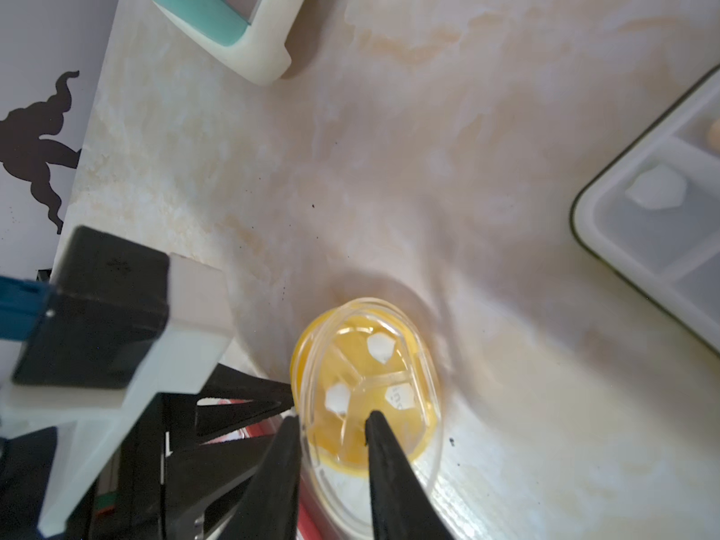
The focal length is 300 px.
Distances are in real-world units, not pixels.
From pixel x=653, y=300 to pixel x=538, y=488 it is 8 centimetres.
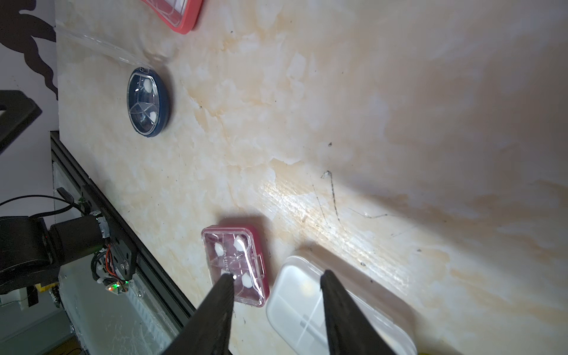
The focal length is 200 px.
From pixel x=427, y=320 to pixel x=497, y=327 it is 3 centimetres.
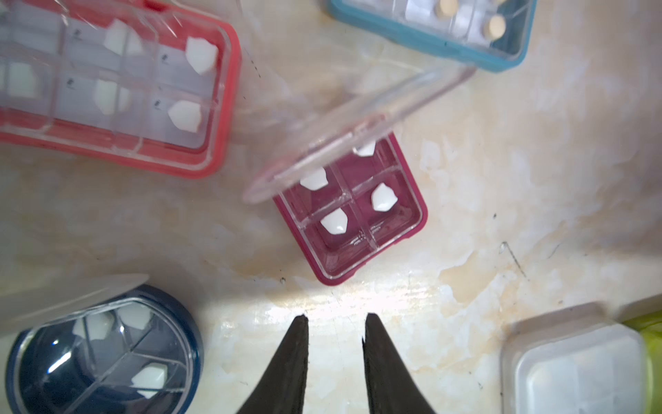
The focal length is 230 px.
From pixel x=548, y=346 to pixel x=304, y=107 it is 21 centimetres.
